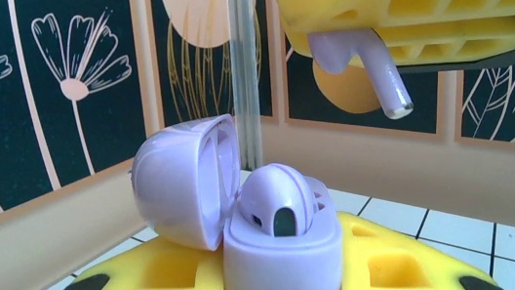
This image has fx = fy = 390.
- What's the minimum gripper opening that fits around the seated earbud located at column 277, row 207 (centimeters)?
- approx. 1.3 cm
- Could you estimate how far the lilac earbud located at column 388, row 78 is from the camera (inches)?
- approx. 3.5 in
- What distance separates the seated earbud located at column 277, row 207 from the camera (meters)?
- approx. 0.060 m
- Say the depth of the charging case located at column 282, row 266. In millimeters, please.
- approx. 55 mm
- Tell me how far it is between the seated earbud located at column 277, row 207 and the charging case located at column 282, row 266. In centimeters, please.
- approx. 0.9 cm
